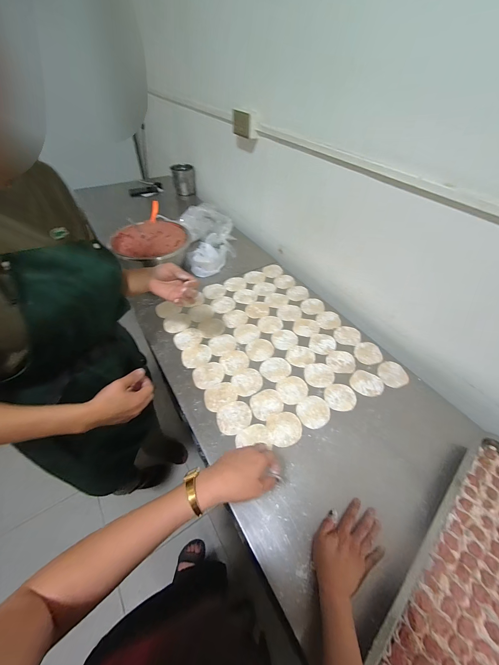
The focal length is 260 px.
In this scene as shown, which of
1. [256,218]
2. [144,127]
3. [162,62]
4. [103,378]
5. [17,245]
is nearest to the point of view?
[17,245]

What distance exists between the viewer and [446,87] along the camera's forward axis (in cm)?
58.9

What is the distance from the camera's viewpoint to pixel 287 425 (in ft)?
2.001

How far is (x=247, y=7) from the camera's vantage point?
74.3 cm

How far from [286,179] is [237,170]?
0.972 feet

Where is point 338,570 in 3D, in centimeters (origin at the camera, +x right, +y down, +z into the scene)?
(14.9, 39.7, 42.6)

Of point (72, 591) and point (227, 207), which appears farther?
point (227, 207)

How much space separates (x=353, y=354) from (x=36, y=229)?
30.88 inches

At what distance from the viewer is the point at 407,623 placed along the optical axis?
15.17 inches

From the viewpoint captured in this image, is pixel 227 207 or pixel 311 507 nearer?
pixel 311 507

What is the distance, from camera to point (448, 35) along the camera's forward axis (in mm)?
553

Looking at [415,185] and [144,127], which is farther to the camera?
[144,127]

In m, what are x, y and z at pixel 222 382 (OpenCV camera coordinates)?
(-0.071, 0.135, 0.683)

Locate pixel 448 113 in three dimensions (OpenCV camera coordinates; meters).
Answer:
(0.467, -0.514, 0.600)

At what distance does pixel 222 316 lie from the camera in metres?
0.843

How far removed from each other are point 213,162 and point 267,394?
120.9 cm

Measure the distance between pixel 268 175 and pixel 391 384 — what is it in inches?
35.55

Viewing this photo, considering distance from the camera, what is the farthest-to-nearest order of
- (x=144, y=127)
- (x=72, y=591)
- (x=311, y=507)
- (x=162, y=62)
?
1. (x=162, y=62)
2. (x=144, y=127)
3. (x=311, y=507)
4. (x=72, y=591)

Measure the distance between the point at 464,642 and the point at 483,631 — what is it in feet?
0.125

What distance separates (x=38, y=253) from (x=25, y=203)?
8.3 centimetres

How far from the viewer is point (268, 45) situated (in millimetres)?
763

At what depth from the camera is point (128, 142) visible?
6.692 feet

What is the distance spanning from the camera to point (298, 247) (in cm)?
103.1
